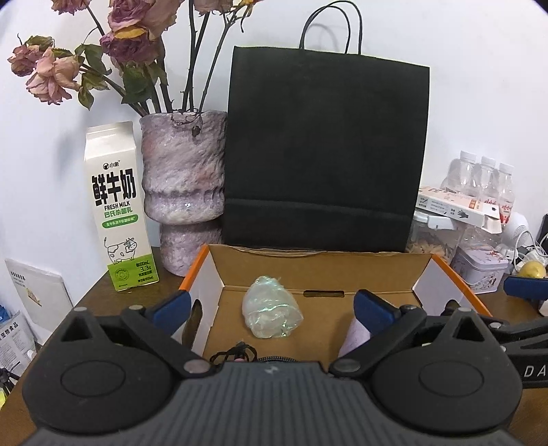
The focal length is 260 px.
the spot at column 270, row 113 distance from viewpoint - 284 millimetres
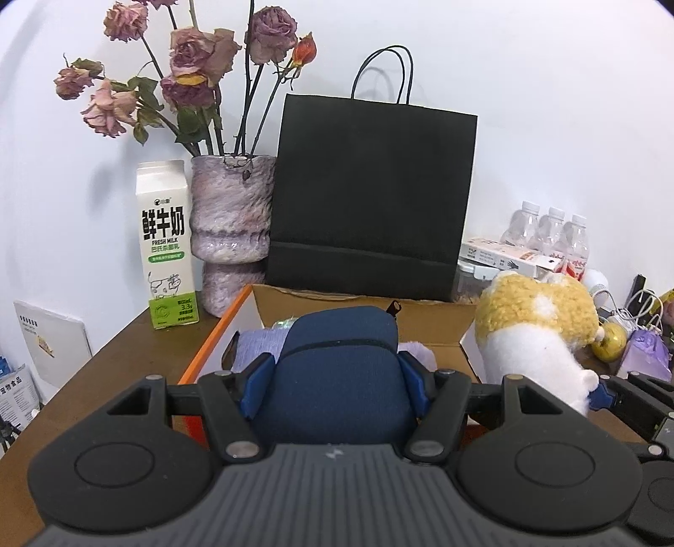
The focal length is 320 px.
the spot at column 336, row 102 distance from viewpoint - 354 millimetres
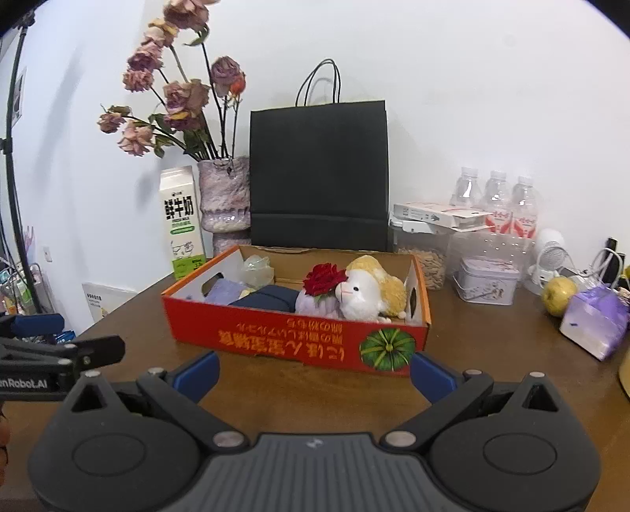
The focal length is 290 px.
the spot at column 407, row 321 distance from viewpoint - 387 millimetres
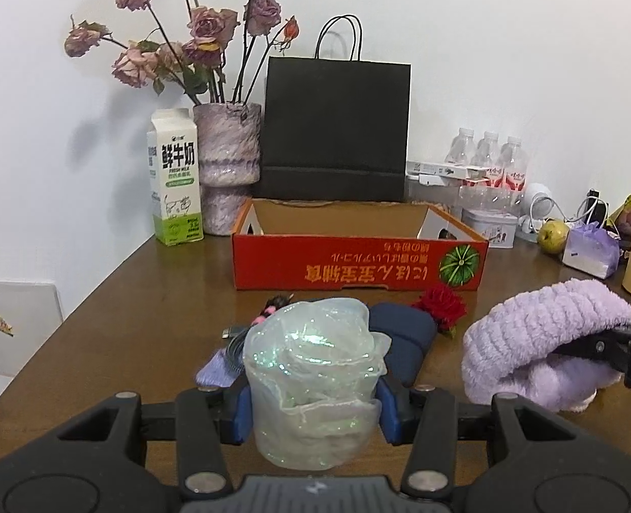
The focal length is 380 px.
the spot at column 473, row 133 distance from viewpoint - 718 millimetres
